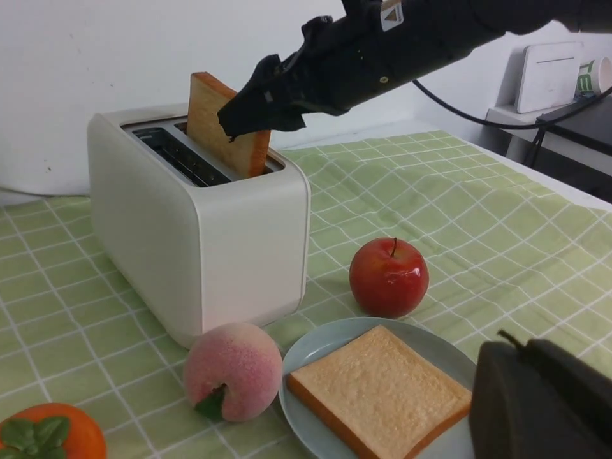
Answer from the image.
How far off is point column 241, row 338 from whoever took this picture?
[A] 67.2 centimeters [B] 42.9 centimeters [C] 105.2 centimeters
B

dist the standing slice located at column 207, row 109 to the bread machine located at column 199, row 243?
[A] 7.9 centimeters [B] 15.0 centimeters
B

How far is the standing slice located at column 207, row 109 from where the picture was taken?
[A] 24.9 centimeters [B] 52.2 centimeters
B

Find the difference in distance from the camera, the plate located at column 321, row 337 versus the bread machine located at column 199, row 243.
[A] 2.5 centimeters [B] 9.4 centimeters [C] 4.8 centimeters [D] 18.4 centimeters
B

